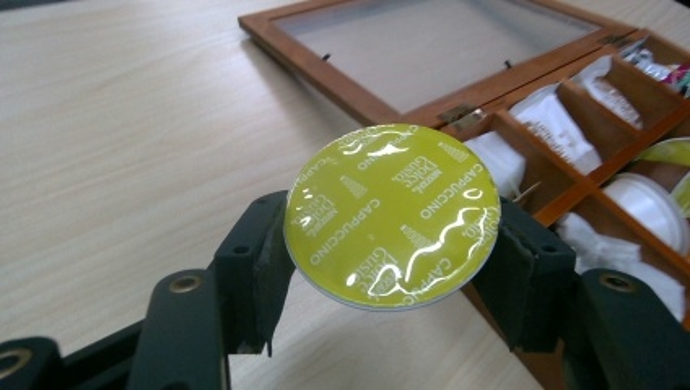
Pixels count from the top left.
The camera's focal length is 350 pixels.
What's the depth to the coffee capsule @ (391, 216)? 8.6 centimetres
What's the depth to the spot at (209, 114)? 23.6 centimetres
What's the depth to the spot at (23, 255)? 16.9 centimetres
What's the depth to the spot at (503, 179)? 17.5 centimetres
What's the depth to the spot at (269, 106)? 24.7 centimetres
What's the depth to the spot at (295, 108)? 25.0 centimetres
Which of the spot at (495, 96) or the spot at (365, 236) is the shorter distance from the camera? The spot at (365, 236)
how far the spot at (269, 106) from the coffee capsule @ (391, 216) 18.6 centimetres
